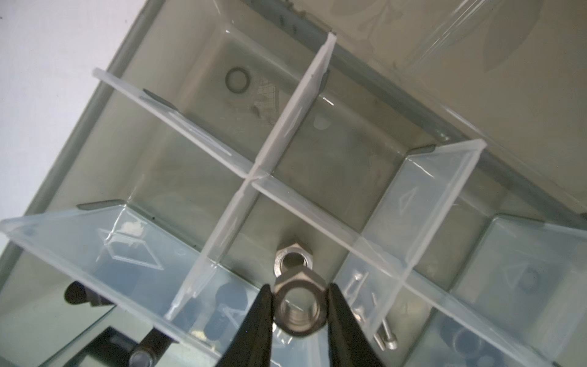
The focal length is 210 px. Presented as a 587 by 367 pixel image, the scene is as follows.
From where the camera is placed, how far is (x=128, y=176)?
0.13 meters

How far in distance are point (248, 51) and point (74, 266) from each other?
13.2 centimetres

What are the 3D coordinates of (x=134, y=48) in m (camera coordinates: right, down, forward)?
(-0.071, -0.052, 0.088)

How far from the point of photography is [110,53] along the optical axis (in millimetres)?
132

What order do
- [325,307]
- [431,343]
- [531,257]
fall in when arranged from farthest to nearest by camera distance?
[431,343]
[531,257]
[325,307]

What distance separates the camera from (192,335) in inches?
3.23

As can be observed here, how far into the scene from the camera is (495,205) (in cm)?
13.2

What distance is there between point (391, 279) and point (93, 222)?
0.475ft

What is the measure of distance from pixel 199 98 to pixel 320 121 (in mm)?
80

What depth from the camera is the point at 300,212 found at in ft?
0.27

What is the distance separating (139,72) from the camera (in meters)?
0.10

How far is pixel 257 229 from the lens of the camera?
0.14 meters

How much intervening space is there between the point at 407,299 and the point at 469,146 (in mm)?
105

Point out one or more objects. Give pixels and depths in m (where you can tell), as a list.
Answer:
- thin screw (389, 335): 0.139 m
- silver nut (298, 317)

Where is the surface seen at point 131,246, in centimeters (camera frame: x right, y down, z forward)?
(-8.6, 3.2, 10.4)

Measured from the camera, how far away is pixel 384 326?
0.14 m

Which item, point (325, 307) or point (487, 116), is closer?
point (325, 307)
